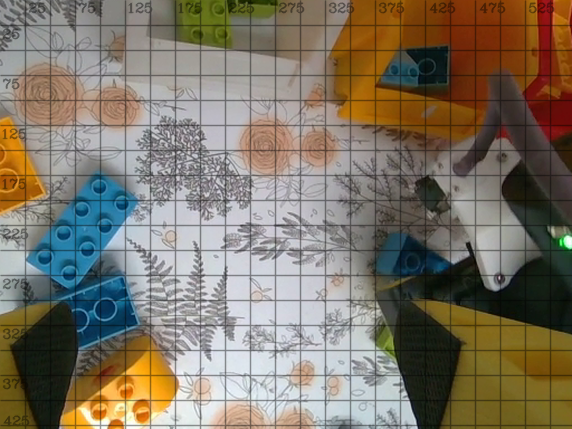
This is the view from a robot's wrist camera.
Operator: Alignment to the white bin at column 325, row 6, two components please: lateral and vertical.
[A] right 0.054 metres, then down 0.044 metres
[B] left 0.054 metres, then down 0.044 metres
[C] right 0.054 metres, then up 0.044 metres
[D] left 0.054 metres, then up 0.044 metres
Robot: C
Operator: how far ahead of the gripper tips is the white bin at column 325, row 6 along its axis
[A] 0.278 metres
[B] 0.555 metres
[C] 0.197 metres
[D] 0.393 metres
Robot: C
